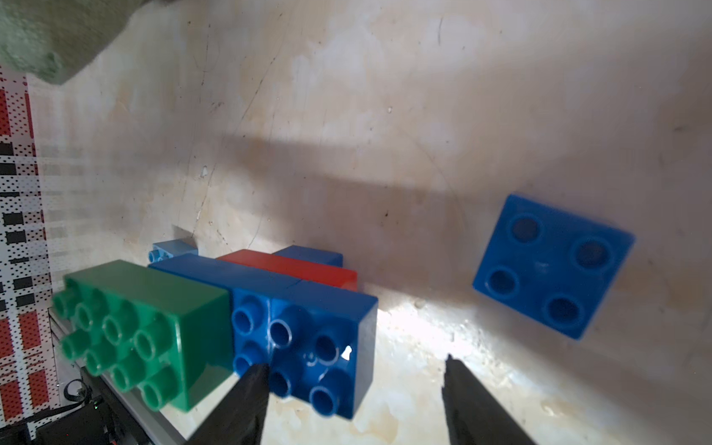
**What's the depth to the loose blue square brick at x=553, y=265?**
Approximately 8.4 centimetres.

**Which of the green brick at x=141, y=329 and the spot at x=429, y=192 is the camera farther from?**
The spot at x=429, y=192.

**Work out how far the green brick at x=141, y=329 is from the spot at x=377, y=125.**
Approximately 11.3 centimetres.

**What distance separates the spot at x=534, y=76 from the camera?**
Approximately 9.8 centimetres.

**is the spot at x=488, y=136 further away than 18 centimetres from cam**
No.

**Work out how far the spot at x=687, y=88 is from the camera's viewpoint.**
Approximately 8.1 centimetres.

